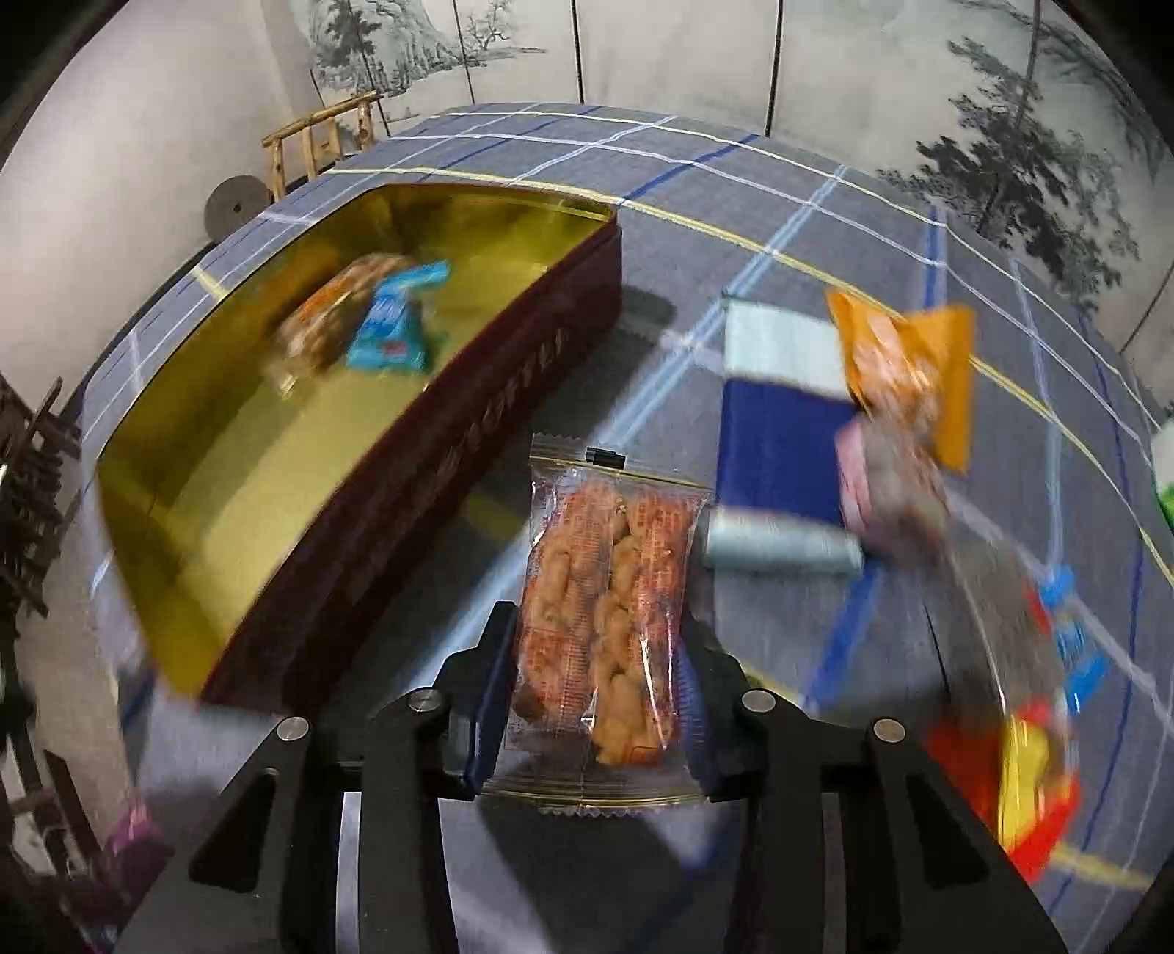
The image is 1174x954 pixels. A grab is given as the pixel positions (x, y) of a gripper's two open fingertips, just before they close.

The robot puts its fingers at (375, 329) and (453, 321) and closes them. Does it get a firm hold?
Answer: Yes

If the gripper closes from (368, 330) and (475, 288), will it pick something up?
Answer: Yes

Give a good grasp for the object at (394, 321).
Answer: [[331, 365], [478, 291]]

